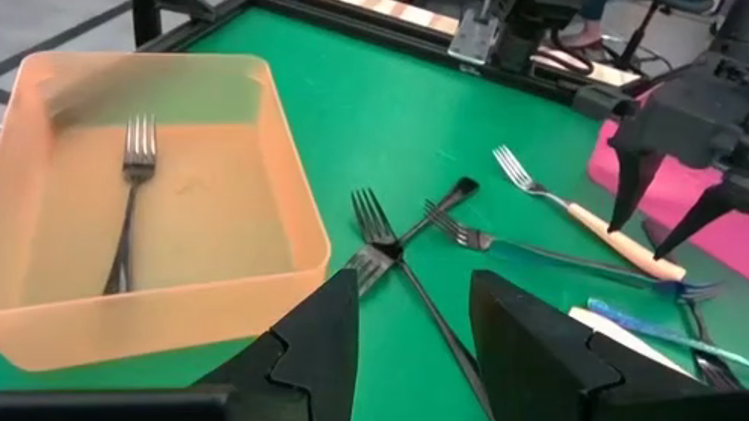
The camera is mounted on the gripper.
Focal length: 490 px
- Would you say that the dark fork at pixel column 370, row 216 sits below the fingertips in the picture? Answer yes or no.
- No
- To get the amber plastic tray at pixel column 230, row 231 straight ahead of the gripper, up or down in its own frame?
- Down
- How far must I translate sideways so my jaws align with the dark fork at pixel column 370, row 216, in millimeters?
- Left by 11 millimeters
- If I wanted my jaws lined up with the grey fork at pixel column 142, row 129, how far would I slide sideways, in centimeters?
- Left by 20.9 centimeters
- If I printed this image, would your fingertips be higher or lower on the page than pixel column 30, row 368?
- Higher
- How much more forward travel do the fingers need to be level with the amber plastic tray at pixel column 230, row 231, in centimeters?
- Approx. 24.2 centimeters
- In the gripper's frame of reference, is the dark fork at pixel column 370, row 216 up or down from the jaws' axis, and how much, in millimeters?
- Down by 90 millimeters
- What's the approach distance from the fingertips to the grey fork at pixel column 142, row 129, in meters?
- Approx. 0.324 meters
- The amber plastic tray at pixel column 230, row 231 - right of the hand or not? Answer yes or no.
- No
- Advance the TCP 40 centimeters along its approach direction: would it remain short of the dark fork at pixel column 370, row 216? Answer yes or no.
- No
